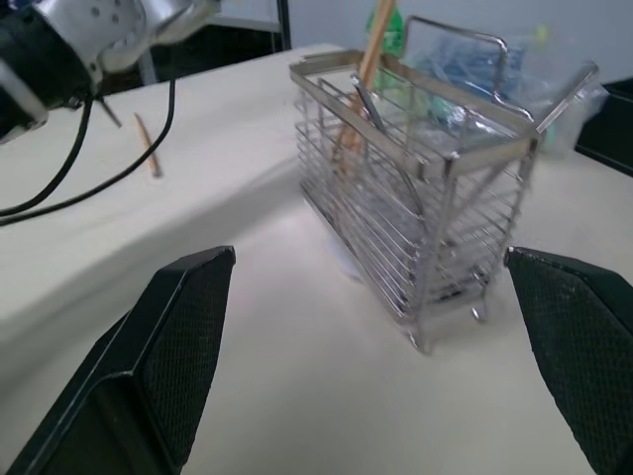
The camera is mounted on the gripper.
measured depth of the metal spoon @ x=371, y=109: 242 mm.
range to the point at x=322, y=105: 296 mm.
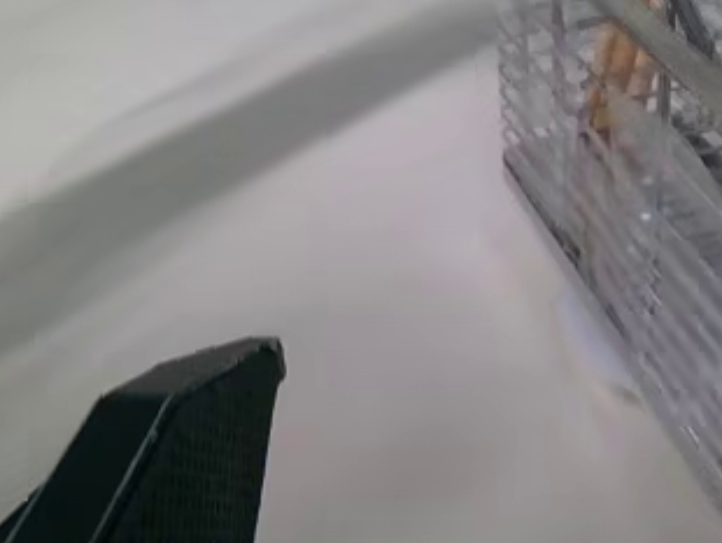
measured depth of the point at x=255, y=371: 96 mm.
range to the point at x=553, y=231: 377 mm.
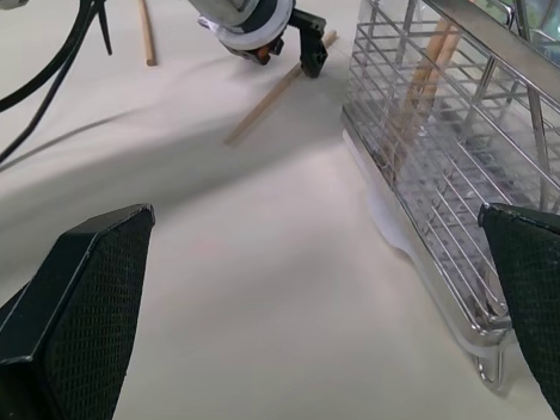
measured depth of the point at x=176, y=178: 323 mm.
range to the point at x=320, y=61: 426 mm.
